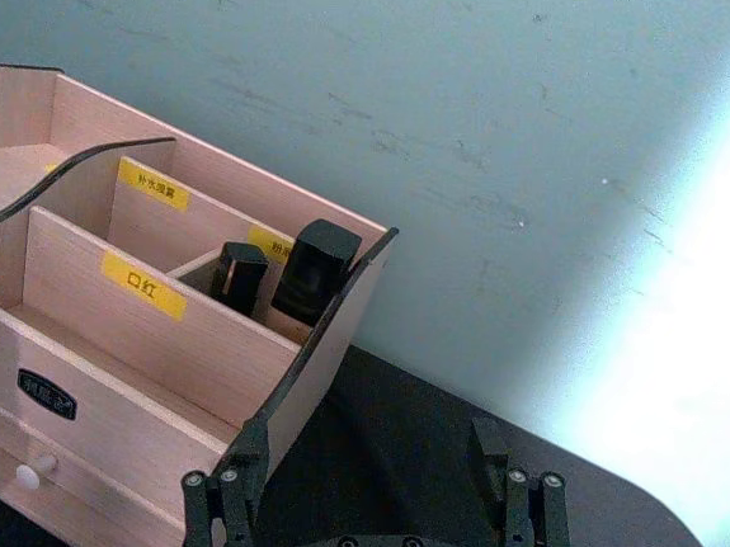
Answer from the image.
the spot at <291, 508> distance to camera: 27.3 centimeters
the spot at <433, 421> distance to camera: 38.6 centimeters
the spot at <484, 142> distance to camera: 37.2 centimeters
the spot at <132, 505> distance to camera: 21.2 centimeters
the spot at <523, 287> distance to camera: 40.3 centimeters
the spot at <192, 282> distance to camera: 26.5 centimeters
